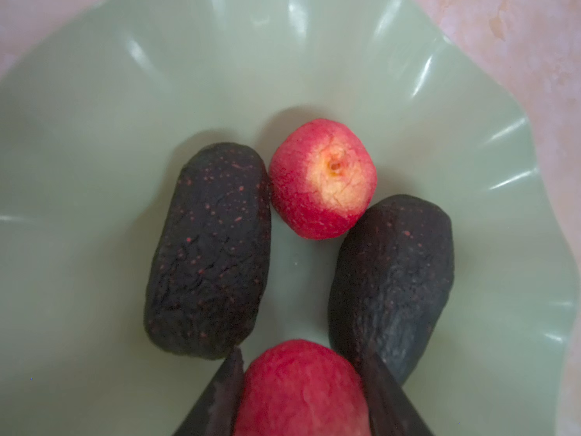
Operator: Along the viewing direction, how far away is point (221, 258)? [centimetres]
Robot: Roughly 9.8 centimetres.
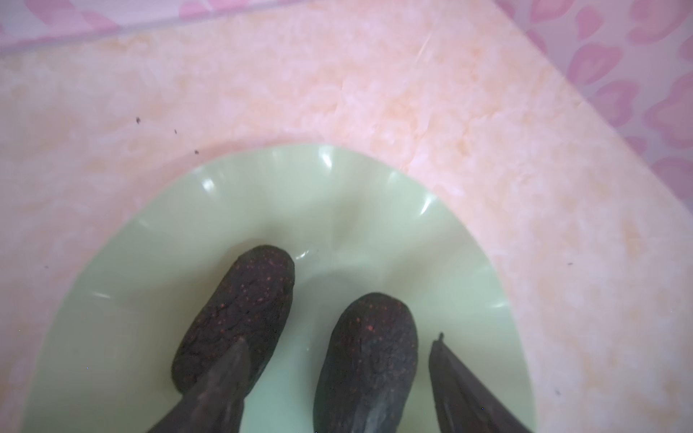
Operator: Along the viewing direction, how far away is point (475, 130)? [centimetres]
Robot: Roughly 26.0 centimetres.
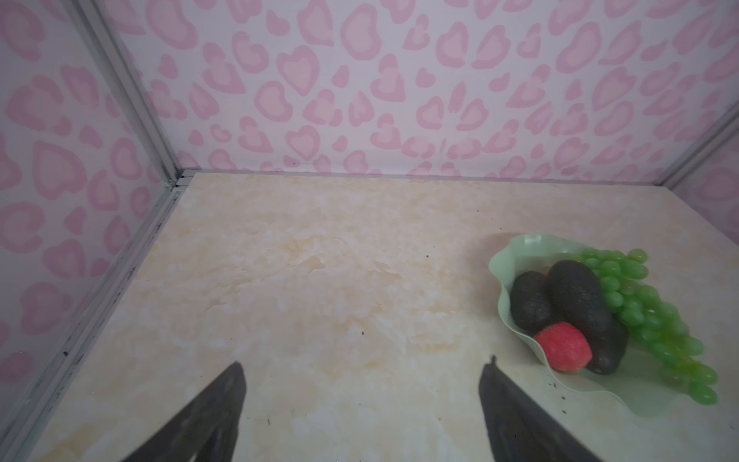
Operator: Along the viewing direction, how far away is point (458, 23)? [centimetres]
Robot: Roughly 42.8 centimetres.
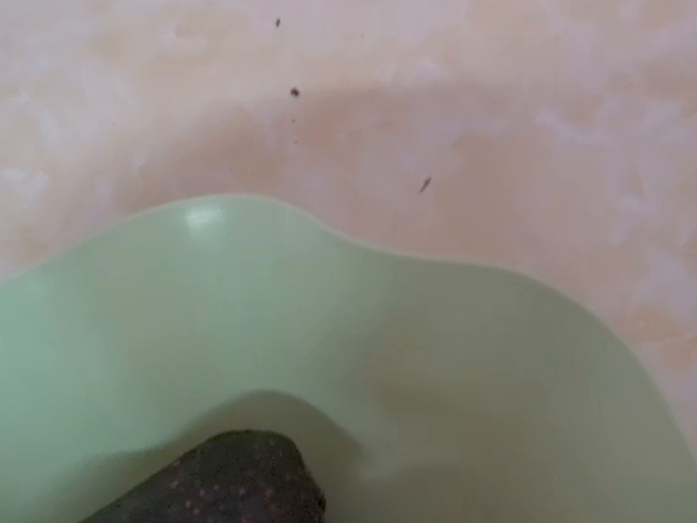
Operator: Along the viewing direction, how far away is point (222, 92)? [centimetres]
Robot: Roughly 21.9 centimetres.
